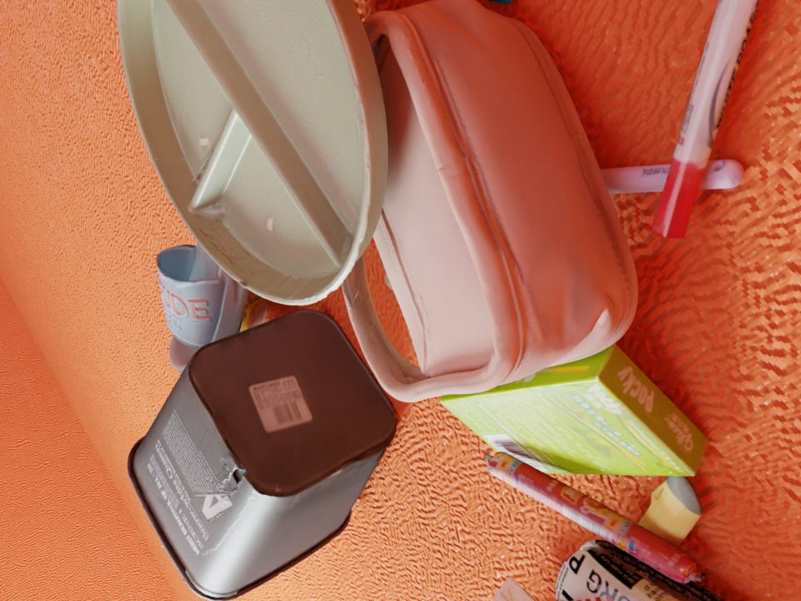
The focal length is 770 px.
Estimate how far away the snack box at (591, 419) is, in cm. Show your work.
Opposite edges: (444, 407), (682, 412)
True span ≈ 14.4 cm
Apparent span = √((682 - 444)² + (412 - 407)²) = 238 px
Distance from the camera = focal length × true span / apparent span = 770 × 14.4 / 238 = 46.6 cm
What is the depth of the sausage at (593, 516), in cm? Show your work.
Opposite edges: (486, 455), (701, 578)
True span ≈ 15.3 cm
Apparent span = √((701 - 486)² + (578 - 455)²) = 248 px
Distance from the camera = focal length × true span / apparent span = 770 × 15.3 / 248 = 47.5 cm
